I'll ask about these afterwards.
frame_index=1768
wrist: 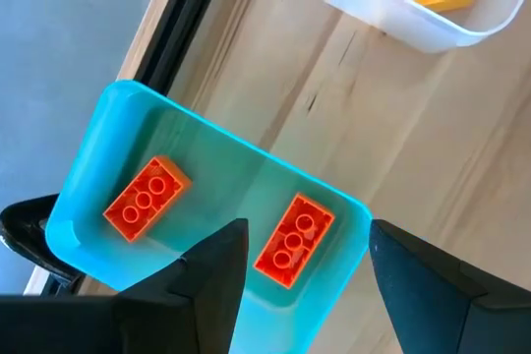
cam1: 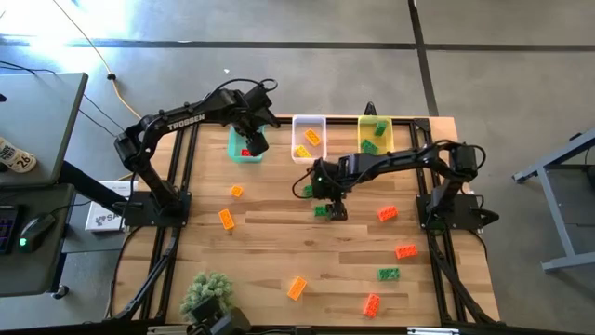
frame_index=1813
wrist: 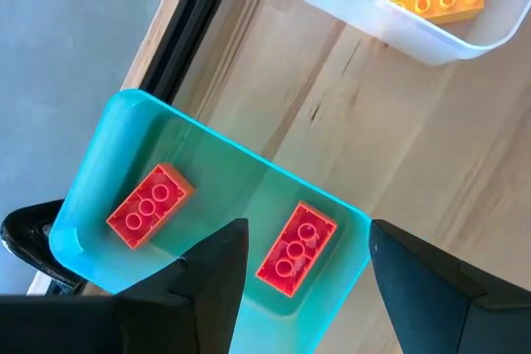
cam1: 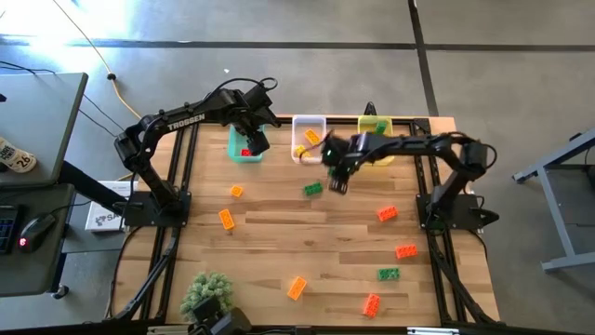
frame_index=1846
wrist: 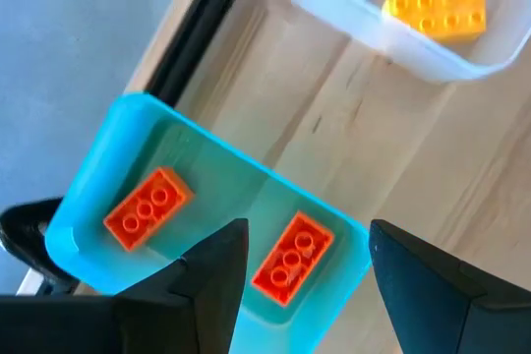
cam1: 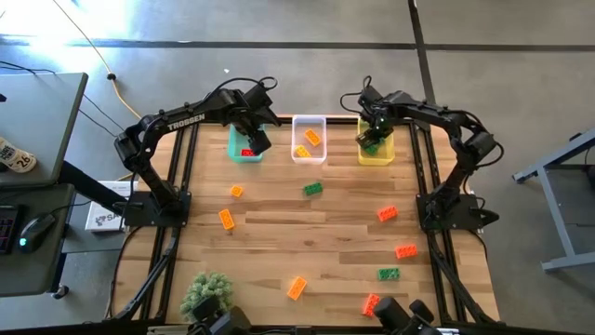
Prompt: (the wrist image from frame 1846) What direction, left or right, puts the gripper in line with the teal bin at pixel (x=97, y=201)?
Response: left

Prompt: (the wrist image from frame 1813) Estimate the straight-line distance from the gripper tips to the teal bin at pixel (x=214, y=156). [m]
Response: 0.166

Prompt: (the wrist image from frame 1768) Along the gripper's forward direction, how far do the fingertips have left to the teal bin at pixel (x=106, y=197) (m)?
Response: 0.134

